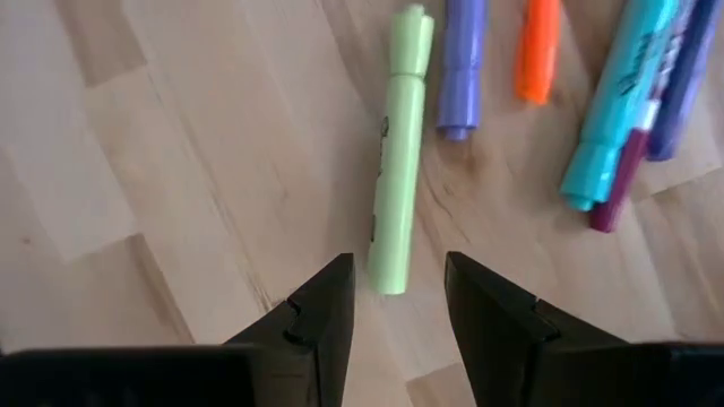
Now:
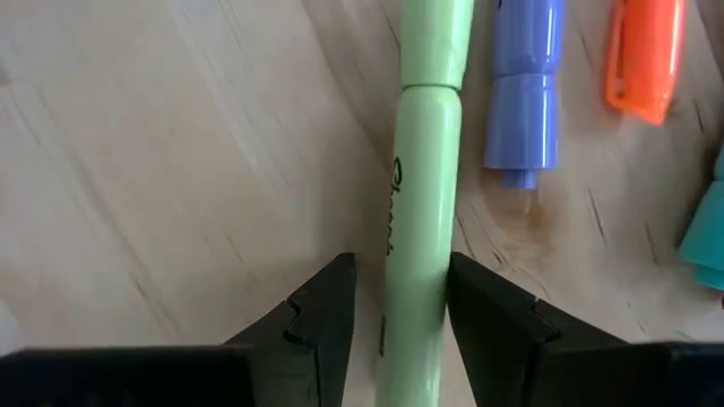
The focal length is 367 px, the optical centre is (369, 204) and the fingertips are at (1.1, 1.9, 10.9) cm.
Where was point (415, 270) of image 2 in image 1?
[394, 190]
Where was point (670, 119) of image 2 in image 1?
[556, 106]
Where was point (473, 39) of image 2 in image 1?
[434, 49]
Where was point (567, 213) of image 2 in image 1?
[490, 162]
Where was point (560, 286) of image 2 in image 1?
[487, 211]
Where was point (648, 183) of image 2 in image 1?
[541, 144]
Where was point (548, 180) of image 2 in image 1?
[477, 139]
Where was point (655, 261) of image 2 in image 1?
[548, 197]
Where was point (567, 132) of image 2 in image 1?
[490, 109]
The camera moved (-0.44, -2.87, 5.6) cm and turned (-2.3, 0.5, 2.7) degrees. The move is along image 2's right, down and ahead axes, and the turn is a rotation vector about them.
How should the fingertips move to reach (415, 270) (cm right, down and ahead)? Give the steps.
Match in image 1: (394, 190)
Lens distortion: small
Without the rotation = (394, 190) rotated by (2.3, -0.5, -2.7) degrees = (390, 174)
Parallax in y = 174 - 270 = -96 px
Pixels from centre = 174 - 204 = -30 px
Depth = (focal length × move down - pixels from centre × move ahead) / parallax = (367 × (-2.87) - (-30) × 5.6) / (-96) = (-1053.29 - (-168)) / (-96) = -885.29 / (-96) = 9.2 cm
Right of the camera = (x - centre x) × depth / focal length = (415 - 369) × 9.2 / 367 = 1.2 cm
Down from the camera = (y - centre y) × depth / focal length = (270 - 204) × 9.2 / 367 = 1.7 cm
Offset = (right, down, depth) - fingertips = (1.2, 1.7, 9.2) - (1.1, 1.9, 10.9) = (0.1, -0.2, -1.7) cm
Would the fingertips close on that exact spot? yes
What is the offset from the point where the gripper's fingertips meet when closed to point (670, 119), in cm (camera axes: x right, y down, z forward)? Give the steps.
Match in image 1: (556, 106)
Lens distortion: small
Without the rotation = (556, 106) rotated by (2.3, -0.5, -2.7) degrees = (549, 82)
Parallax in x = 549 - 670 = -121 px
Pixels from centre = 549 - 369 = 180 px
Depth = (focal length × move right - pixels from centre × move ahead) / parallax = (367 × (-0.44) - 180 × 5.6) / (-121) = (-161.48 - 1008) / (-121) = -1169.48 / (-121) = 9.7 cm
Right of the camera = (x - centre x) × depth / focal length = (670 - 369) × 9.7 / 367 = 8.0 cm
Down from the camera = (y - centre y) × depth / focal length = (119 - 204) × 9.7 / 367 = -2.2 cm
Offset = (right, down, depth) - fingertips = (8.0, -2.2, 9.7) - (1.1, 1.9, 10.9) = (6.9, -4.1, -1.2) cm
Would the fingertips close on that exact spot? no
